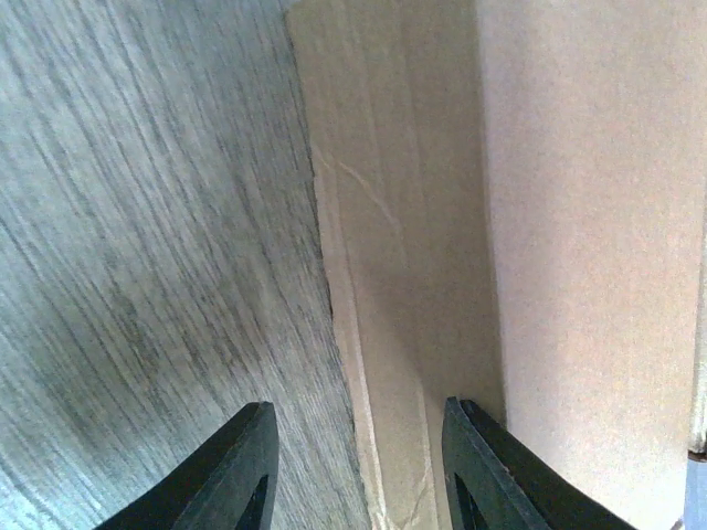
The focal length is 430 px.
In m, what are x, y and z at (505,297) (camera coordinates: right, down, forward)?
(0.025, 0.005, 0.074)

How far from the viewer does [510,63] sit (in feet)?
0.21

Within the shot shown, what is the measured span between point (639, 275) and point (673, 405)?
0.06 meters

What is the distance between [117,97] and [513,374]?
0.09 meters

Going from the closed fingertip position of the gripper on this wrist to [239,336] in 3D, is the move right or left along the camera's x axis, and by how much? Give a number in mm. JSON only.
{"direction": "left", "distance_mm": 30}

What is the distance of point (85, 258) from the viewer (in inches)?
3.47

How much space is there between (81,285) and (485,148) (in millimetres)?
83

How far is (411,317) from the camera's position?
0.09m

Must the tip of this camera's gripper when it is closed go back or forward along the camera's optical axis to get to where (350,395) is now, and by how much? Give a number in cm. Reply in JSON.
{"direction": "forward", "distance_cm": 3.3}

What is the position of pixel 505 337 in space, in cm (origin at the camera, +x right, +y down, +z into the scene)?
(2.6, 1.2, 7.5)

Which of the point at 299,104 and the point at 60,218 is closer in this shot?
the point at 60,218

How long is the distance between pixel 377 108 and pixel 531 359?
55mm

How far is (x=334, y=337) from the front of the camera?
0.12 m

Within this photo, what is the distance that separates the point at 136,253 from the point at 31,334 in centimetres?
2.5

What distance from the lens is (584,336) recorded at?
89mm

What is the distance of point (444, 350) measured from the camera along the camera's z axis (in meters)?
0.09

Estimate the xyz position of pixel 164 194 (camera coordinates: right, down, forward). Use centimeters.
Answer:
(-4.3, -1.6, 9.4)

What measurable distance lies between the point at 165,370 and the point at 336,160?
0.06m

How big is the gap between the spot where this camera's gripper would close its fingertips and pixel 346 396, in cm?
3.4

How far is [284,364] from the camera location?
0.12 meters

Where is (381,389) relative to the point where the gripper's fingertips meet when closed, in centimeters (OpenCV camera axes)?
(0.6, -0.3, 1.7)

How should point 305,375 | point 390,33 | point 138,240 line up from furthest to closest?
point 305,375
point 138,240
point 390,33

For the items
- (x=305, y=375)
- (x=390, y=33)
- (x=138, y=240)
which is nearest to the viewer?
(x=390, y=33)

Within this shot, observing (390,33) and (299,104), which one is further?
(299,104)

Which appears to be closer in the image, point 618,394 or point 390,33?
point 390,33

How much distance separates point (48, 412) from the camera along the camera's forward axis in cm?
8.8

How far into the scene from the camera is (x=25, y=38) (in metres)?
0.08
